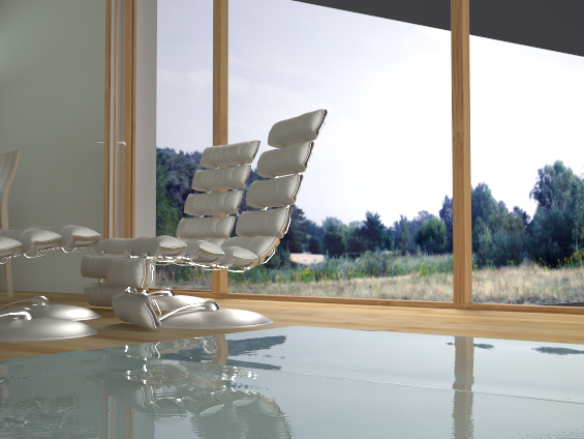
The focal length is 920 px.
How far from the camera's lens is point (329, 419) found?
1882mm

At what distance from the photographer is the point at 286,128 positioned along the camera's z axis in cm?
438

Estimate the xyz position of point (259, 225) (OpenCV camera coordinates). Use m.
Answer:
(-0.14, 0.03, 4.21)

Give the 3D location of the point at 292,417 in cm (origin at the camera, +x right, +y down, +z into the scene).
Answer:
(0, 41, 191)

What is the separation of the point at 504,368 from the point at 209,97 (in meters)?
19.4

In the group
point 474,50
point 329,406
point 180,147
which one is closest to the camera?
point 329,406

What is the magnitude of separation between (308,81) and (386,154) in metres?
0.77

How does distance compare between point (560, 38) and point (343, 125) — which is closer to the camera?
point (560, 38)

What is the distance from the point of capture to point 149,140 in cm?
702

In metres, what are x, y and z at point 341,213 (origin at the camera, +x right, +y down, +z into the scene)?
(0.30, -0.03, 5.50)

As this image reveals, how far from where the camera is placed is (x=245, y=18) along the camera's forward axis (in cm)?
606

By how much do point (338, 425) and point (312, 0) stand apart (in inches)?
167

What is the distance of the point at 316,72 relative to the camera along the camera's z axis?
222 inches

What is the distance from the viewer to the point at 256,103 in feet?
19.6

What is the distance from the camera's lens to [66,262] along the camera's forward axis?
704 centimetres

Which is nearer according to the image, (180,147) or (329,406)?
(329,406)

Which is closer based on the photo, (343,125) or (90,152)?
(343,125)

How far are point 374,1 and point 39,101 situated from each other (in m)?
3.15

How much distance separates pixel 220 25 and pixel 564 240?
2856 mm

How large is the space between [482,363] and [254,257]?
59.6 inches

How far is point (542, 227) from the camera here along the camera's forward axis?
4.62m

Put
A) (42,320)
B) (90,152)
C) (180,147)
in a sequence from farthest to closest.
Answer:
(180,147), (90,152), (42,320)

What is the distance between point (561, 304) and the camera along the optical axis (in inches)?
179
